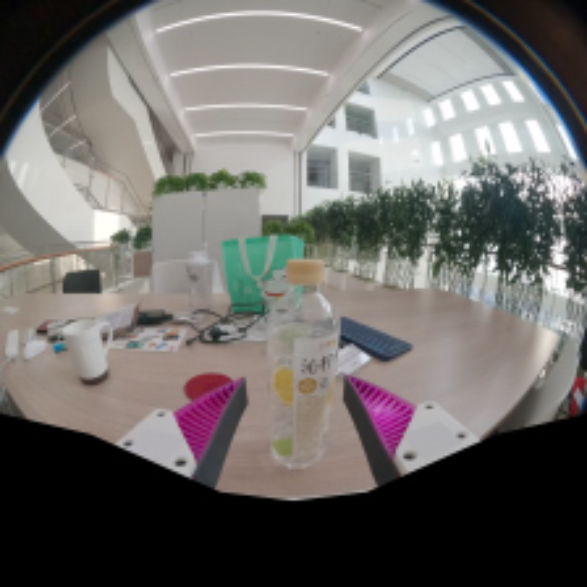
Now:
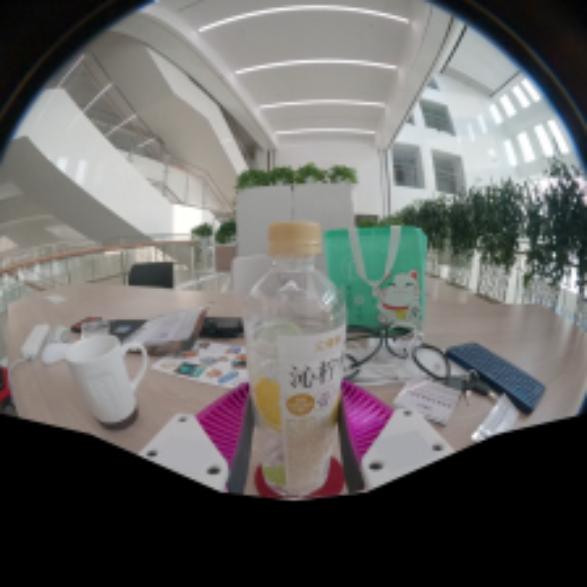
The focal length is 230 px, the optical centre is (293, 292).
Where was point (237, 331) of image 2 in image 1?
[162, 319]
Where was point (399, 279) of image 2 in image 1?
[276, 273]
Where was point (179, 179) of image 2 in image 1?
[101, 183]
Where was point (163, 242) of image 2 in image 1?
[85, 249]
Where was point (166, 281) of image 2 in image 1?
[94, 287]
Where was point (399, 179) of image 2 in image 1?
[312, 180]
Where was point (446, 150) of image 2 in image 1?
[365, 152]
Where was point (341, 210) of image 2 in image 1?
[249, 214]
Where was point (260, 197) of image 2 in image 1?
[174, 203]
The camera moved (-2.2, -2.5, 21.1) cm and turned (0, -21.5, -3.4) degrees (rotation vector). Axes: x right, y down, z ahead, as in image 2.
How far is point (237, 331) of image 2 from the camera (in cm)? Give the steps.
Match in image 1: (162, 319)
Lens distortion: too large to triangulate
Estimated depth ≈ 52.5 cm
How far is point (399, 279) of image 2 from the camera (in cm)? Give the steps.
Match in image 1: (276, 273)
Lens distortion: too large to triangulate
Estimated depth ≈ 48.5 cm
